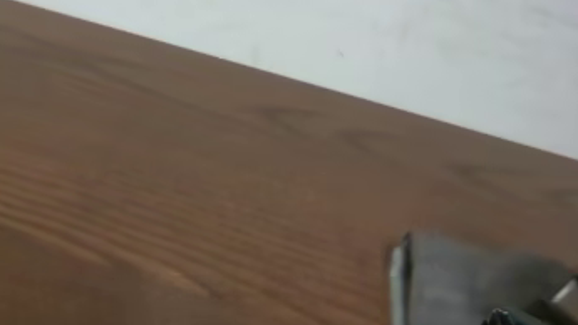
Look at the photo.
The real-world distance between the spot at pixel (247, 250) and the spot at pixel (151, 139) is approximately 0.133 meters.
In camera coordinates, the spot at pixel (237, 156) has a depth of 0.444 meters.
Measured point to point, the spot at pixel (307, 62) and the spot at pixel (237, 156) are 0.192 meters apart.
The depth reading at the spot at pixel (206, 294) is 0.317 meters.
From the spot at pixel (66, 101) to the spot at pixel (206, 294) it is 0.225 meters.
